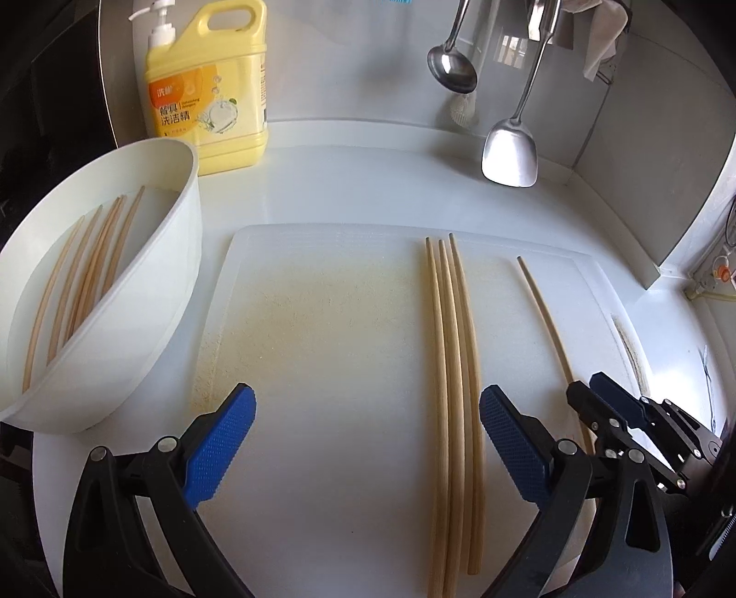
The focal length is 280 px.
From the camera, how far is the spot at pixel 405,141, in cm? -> 35.1 cm.
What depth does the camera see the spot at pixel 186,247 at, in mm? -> 143 mm.
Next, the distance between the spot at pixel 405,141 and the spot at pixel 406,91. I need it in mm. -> 77 mm.
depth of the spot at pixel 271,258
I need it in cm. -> 19.2 cm.
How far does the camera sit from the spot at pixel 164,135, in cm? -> 21.0 cm.
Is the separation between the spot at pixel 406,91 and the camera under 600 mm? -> Yes.
